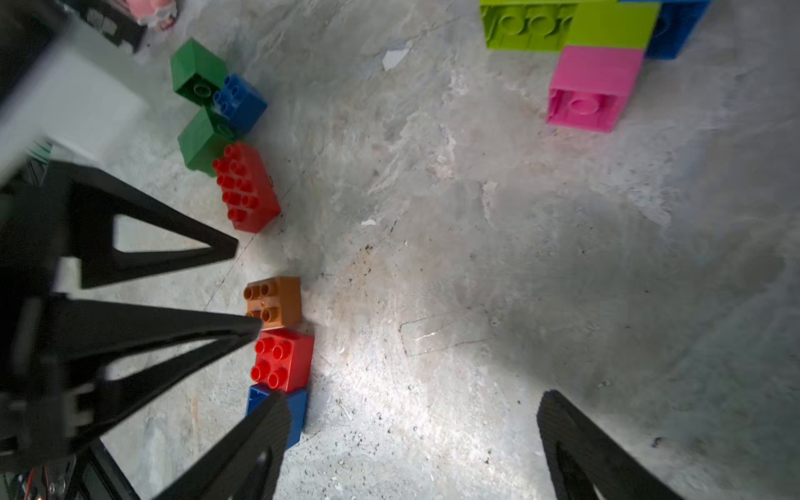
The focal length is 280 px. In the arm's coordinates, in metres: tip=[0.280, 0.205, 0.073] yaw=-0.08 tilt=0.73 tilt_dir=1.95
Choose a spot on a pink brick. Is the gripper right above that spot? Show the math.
Pink brick: at (593, 82)
Spot straight below the gripper: (455, 364)
Gap right in the image ~ 0.072 m
Gap up in the image ~ 0.124 m
Image right, in the arm's axes = (cos(yaw), sin(yaw)) = (cos(-0.08), sin(-0.08)) = (0.997, -0.080)
Image up, in the arm's axes = (-sin(yaw), cos(yaw)) = (0.080, 0.997)
Move = gap right * image right + gap up * image up = 0.072 * (0.997, -0.080) + 0.124 * (0.080, 0.997) = (0.082, 0.118) m
Target = tip + move = (0.280, 0.205) + (0.082, 0.118) = (0.362, 0.323) m
Distance to move = sqrt(0.082**2 + 0.118**2) = 0.144 m
Lined up (within 0.02 m)? 0.144 >= 0.02, so no
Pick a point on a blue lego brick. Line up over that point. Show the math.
Blue lego brick: at (240, 103)
Spot straight below the gripper: (455, 364)
Gap right in the image ~ -0.173 m
Gap up in the image ~ 0.184 m
Image right, in the arm's axes = (cos(yaw), sin(yaw)) = (cos(-0.08), sin(-0.08)) = (0.997, -0.080)
Image up, in the arm's axes = (-sin(yaw), cos(yaw)) = (0.080, 0.997)
Move = gap right * image right + gap up * image up = -0.173 * (0.997, -0.080) + 0.184 * (0.080, 0.997) = (-0.158, 0.197) m
Target = tip + move = (0.280, 0.205) + (-0.158, 0.197) = (0.122, 0.402) m
Distance to move = sqrt((-0.158)**2 + 0.197**2) = 0.253 m
Already lined up (within 0.02 m)? 0.253 >= 0.02, so no
